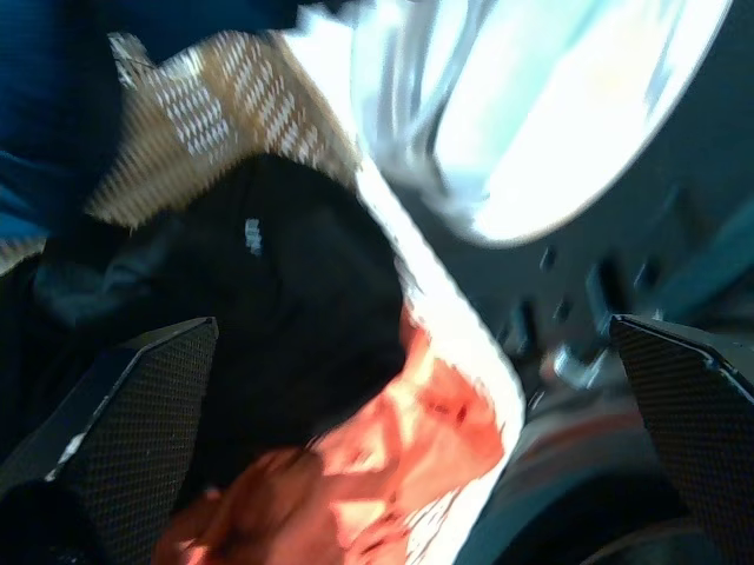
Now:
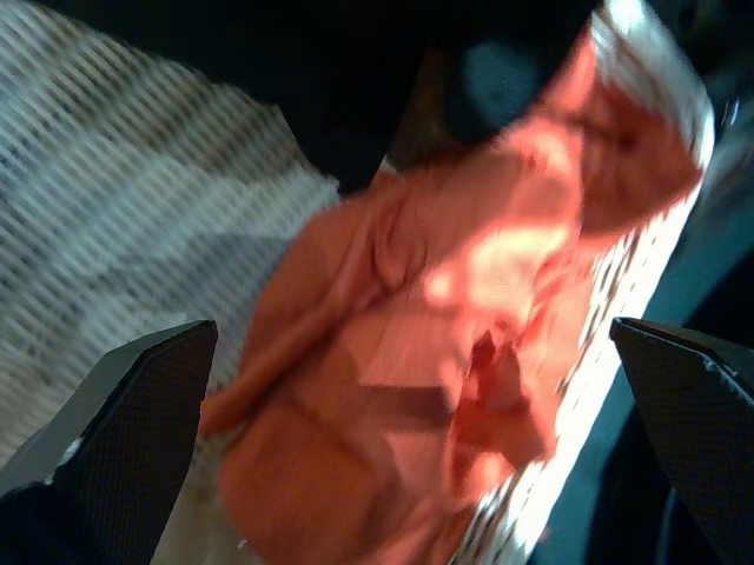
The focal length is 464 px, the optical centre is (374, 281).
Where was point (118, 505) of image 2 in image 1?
on the gripper
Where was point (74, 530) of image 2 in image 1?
on the gripper
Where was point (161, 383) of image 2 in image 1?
on the gripper
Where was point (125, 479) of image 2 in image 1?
on the gripper
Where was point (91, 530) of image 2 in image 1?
on the gripper
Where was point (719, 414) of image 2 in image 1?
on the gripper
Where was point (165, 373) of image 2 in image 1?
on the gripper
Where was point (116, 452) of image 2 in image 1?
on the gripper
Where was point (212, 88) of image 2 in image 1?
hidden
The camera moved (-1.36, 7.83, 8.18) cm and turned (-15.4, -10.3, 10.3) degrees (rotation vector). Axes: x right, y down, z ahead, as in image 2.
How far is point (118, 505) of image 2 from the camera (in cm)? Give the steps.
Match in image 1: it moves with the camera, so can't triangulate
Depth ~ 6.6 cm
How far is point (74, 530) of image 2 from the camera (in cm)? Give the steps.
Match in image 1: it moves with the camera, so can't triangulate
Depth ~ 5.8 cm
